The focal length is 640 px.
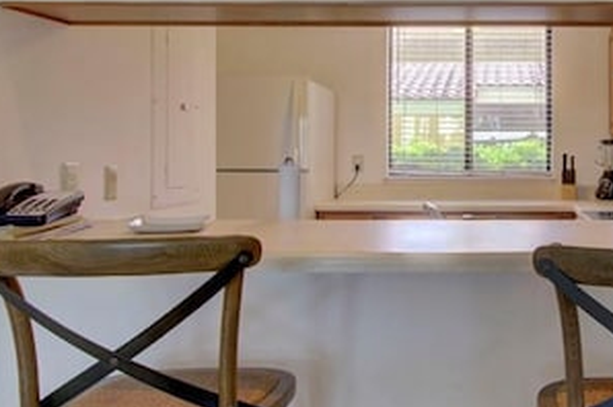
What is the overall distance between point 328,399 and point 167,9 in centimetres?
110

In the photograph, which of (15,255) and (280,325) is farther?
(280,325)

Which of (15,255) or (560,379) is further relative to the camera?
(560,379)

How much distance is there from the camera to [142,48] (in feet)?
8.15

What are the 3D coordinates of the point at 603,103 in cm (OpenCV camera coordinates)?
(221, -74, 439)

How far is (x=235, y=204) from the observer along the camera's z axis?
159 inches

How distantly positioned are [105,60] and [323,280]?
1.13 m

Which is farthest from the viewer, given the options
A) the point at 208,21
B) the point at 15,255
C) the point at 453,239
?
the point at 208,21

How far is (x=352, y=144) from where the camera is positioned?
4.85m

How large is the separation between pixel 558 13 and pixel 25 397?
1.46 m

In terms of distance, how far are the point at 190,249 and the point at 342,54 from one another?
4.03m

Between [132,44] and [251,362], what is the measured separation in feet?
4.22

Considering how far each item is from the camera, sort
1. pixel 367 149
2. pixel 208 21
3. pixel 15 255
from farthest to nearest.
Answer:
pixel 367 149 → pixel 208 21 → pixel 15 255

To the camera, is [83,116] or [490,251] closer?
[490,251]

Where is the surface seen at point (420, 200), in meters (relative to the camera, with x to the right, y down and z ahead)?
(0.85, -0.02, 4.65)

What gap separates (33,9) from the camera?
6.08ft

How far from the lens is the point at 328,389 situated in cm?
165

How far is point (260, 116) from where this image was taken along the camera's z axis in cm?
400

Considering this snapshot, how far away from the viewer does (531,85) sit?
15.1ft

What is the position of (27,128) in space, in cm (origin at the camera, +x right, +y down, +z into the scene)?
(-73, -21, 192)

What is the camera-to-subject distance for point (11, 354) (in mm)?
1815

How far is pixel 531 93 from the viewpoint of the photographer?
459 centimetres

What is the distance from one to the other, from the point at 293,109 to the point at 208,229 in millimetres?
2281
